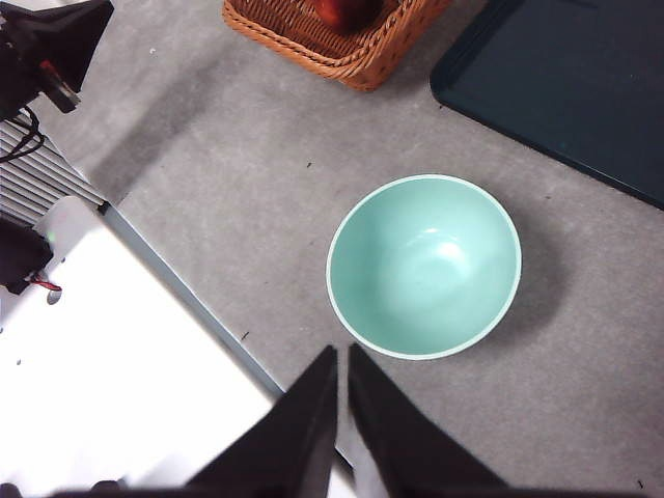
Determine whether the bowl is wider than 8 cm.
yes
